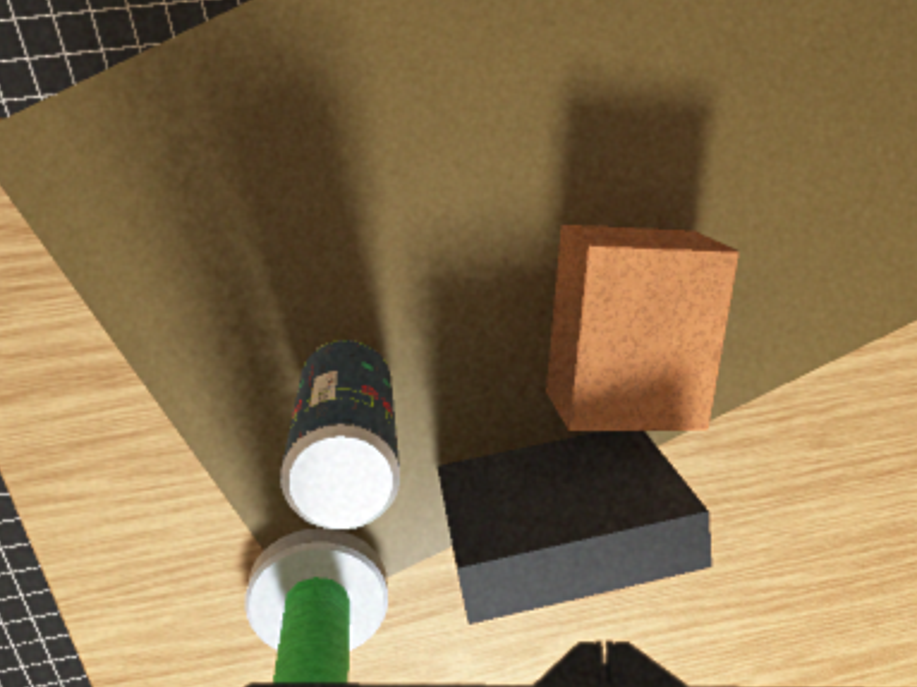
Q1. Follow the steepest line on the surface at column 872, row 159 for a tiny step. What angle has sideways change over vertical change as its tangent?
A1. about 90 deg

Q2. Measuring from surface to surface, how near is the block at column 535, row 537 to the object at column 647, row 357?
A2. about 23 mm

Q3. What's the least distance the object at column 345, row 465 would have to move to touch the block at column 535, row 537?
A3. about 55 mm

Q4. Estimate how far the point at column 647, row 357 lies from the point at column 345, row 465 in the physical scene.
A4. about 179 mm

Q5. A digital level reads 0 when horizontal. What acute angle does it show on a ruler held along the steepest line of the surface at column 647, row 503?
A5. about 90 deg

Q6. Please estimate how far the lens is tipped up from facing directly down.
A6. about 19 deg

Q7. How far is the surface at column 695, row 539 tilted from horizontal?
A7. about 0 deg

